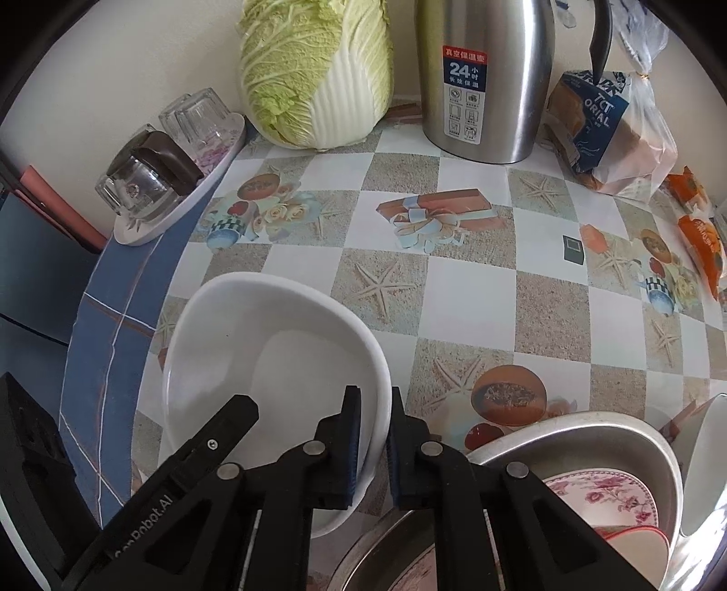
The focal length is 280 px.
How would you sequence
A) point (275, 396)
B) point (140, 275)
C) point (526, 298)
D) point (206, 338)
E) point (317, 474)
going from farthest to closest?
point (140, 275), point (526, 298), point (275, 396), point (206, 338), point (317, 474)

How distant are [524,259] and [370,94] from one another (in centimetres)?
19.1

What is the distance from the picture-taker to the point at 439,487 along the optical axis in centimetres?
6.2

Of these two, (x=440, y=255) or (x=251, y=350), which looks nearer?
(x=251, y=350)

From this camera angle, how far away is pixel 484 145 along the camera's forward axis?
20.7 cm

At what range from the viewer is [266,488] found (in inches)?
2.44

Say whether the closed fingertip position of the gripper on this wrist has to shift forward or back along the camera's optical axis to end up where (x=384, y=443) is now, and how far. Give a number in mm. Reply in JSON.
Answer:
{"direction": "back", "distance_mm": 37}

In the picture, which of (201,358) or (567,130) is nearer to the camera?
(201,358)

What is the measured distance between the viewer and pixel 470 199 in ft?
0.690

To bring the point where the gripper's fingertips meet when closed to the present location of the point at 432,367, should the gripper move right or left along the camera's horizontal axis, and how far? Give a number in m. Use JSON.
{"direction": "right", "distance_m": 0.040}

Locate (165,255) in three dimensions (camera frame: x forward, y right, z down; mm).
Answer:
(256, -236, -76)

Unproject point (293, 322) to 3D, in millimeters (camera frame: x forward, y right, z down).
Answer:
(138, -38, 1)

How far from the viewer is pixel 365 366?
0.117 metres

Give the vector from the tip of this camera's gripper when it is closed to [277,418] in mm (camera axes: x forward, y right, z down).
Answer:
(20, -54, 20)

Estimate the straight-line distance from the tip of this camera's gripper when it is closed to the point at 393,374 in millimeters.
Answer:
49

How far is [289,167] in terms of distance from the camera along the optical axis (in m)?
0.261

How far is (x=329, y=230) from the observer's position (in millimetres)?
221

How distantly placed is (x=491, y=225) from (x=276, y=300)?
0.172 metres

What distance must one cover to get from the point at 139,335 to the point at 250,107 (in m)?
0.256

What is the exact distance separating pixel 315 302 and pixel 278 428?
0.082 metres

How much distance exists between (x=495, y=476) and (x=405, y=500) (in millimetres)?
27

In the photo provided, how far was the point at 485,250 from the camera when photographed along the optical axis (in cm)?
19.3

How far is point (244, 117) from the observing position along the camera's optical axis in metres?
0.327

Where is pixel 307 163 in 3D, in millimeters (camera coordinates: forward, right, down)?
(258, -65, -166)

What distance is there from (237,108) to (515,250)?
46.6 centimetres

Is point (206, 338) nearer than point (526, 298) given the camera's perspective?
Yes

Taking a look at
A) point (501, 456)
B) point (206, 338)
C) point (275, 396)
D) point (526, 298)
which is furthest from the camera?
point (526, 298)
